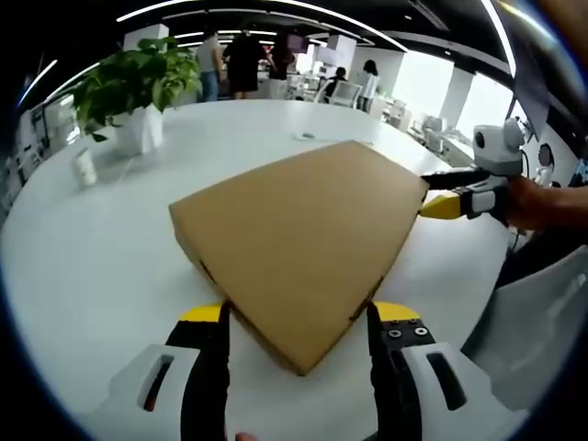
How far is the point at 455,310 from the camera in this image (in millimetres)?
195

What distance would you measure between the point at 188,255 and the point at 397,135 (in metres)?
0.99

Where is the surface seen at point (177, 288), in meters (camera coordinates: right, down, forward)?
(-0.134, 0.075, 0.173)

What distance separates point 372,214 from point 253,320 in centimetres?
13.0

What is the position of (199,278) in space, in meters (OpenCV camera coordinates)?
(-0.111, 0.065, 0.188)

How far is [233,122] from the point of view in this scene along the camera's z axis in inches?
21.66

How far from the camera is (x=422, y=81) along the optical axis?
11.326 ft

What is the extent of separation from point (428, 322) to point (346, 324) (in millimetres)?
182

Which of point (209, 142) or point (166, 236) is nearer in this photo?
point (166, 236)

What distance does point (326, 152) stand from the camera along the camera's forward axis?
23.5 centimetres

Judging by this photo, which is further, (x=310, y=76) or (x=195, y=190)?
(x=310, y=76)

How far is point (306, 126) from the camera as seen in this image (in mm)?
607

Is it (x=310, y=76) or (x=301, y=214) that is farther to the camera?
(x=310, y=76)

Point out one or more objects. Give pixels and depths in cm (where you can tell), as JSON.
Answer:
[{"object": "potted plant", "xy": [129, 87]}, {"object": "closed shoe box", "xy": [294, 243], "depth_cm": 12.7}, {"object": "table", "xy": [92, 266]}]

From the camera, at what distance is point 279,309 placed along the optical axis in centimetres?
9.6

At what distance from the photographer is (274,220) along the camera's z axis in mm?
139

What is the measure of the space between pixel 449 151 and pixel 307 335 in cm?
268.8

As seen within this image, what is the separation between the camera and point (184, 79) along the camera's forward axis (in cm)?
32.8
